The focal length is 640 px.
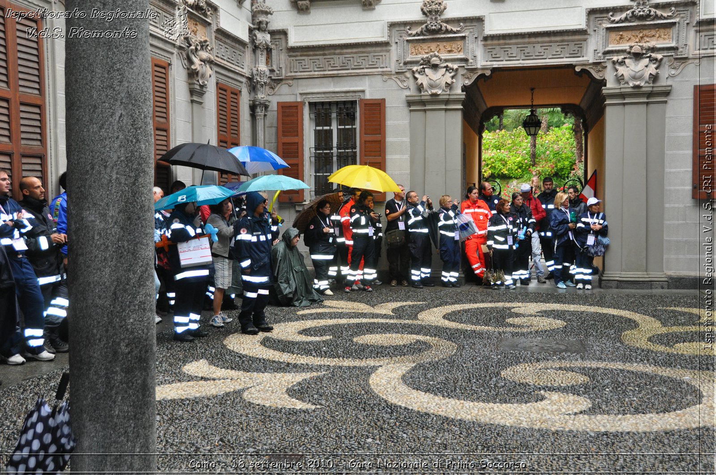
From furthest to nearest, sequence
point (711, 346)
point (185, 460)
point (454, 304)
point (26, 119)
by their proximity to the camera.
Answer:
point (454, 304) > point (26, 119) > point (711, 346) > point (185, 460)

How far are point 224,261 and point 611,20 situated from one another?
8.65m

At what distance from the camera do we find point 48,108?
25.9 feet

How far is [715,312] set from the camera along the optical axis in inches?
320

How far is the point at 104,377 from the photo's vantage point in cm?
284

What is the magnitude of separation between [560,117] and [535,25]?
119 feet

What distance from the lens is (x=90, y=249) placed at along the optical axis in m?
2.77

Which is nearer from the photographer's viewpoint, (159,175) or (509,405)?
(509,405)

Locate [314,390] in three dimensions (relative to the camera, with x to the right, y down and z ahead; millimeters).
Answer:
(-357, 1257, 5266)

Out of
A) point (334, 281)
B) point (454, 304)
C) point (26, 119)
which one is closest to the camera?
point (26, 119)

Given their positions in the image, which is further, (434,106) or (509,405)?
(434,106)

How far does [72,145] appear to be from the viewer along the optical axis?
2762mm

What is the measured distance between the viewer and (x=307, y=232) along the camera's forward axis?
426 inches

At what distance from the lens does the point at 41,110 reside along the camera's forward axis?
777 cm

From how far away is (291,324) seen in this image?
827 centimetres

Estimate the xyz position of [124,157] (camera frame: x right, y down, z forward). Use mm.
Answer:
(-1006, -345, 2771)

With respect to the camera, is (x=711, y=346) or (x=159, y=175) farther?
(x=159, y=175)

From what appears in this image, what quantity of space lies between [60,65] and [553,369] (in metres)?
6.77

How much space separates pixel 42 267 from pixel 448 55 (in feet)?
29.2

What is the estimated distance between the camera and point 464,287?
12188 millimetres

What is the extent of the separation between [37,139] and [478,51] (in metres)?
8.38

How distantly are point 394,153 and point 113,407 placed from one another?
10844 mm

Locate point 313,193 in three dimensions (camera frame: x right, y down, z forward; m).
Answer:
(-0.94, -0.94, 13.73)
